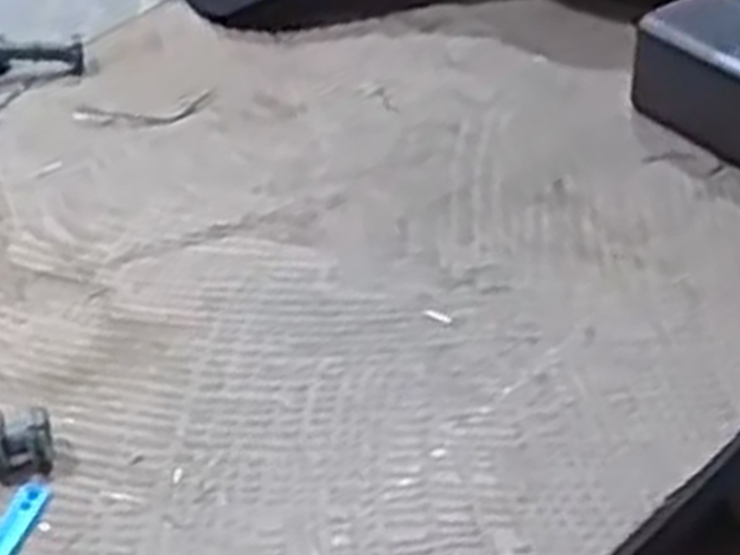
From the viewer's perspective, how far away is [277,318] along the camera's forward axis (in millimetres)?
619

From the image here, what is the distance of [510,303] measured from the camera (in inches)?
24.31

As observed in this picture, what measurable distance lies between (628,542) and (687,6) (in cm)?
29.9

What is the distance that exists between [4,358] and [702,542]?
2.358 feet

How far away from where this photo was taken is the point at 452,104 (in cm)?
74.0

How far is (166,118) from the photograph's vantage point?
753mm

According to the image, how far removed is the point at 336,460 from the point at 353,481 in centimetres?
1.3

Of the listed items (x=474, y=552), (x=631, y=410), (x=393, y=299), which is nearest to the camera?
(x=474, y=552)

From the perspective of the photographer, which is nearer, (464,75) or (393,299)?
(393,299)

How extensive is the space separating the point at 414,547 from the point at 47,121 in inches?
14.39

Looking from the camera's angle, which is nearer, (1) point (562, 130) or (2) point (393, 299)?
(2) point (393, 299)

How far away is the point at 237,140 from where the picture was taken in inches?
28.58

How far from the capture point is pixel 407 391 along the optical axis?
1.892 feet

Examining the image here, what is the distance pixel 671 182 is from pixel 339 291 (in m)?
0.17

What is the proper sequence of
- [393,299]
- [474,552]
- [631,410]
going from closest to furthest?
[474,552] < [631,410] < [393,299]

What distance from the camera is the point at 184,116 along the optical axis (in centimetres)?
75.1

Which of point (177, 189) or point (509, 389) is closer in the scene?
point (509, 389)

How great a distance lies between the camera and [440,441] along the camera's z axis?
1.816ft

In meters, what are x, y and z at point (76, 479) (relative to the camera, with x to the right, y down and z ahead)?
(-0.117, 0.081, 0.542)

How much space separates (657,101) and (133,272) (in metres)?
0.27

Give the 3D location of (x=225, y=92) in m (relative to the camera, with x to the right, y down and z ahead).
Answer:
(-0.080, -0.101, 0.764)

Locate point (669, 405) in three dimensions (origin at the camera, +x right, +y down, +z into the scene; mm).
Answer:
(119, 52, 565)

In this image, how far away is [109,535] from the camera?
520mm
